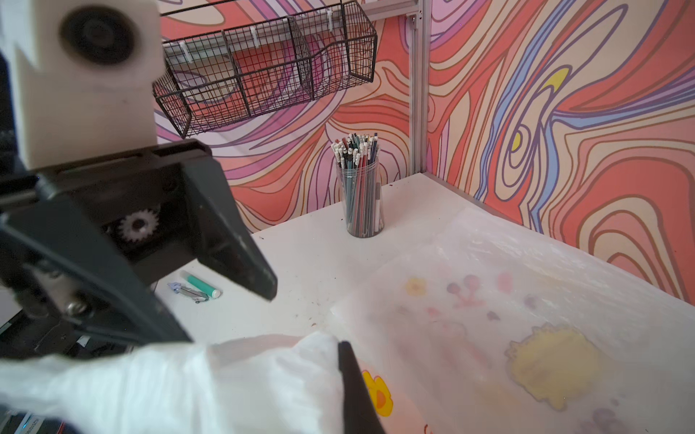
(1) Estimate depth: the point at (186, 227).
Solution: 14.9 cm
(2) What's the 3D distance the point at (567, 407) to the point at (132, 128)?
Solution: 42.4 cm
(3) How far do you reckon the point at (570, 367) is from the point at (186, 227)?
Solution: 40.9 cm
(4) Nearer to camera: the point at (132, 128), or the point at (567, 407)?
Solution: The point at (132, 128)
